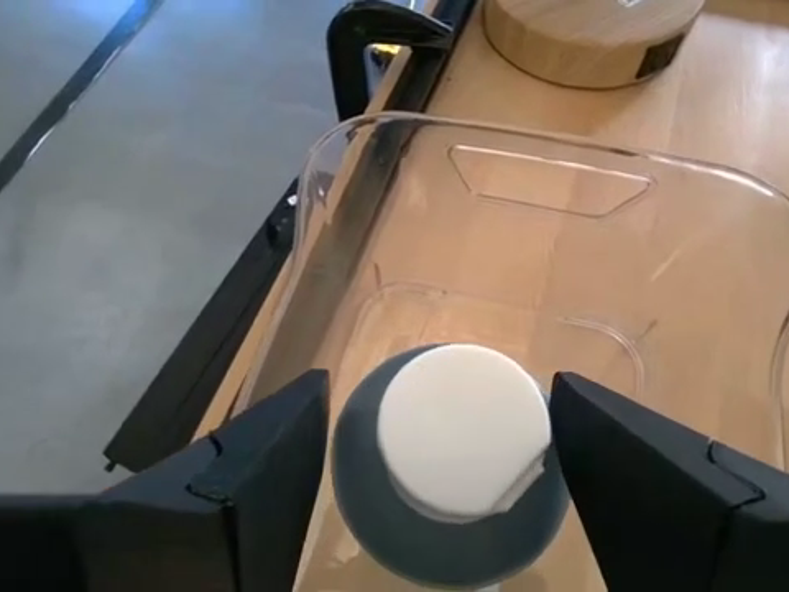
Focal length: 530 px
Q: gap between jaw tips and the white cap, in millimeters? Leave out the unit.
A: 20
